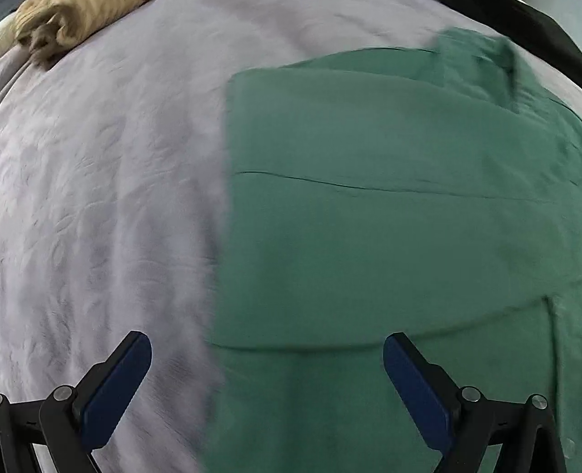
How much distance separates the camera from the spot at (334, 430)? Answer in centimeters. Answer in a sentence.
The photo places the spot at (334, 430) at a depth of 12.6 cm.
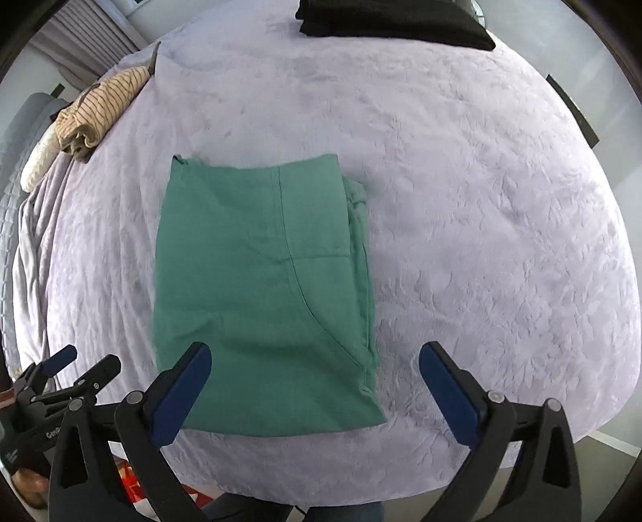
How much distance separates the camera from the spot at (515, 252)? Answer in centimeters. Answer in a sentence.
The photo places the spot at (515, 252) at a depth of 19.3 cm.
